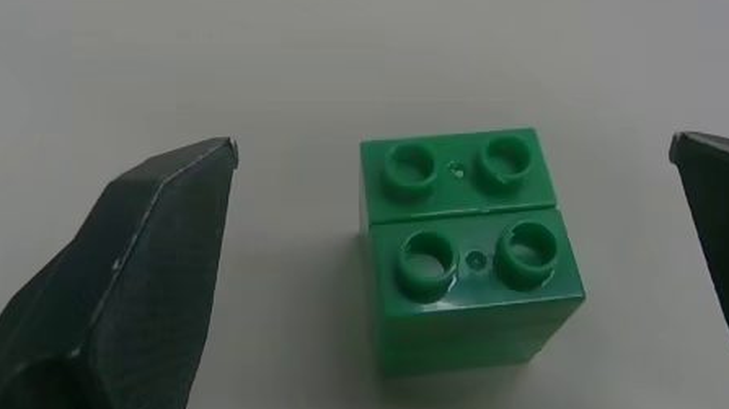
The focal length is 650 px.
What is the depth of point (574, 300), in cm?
9.7
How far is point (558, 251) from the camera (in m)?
0.097
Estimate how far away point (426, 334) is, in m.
0.102
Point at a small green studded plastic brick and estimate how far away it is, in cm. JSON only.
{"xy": [470, 241], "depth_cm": 10.0}
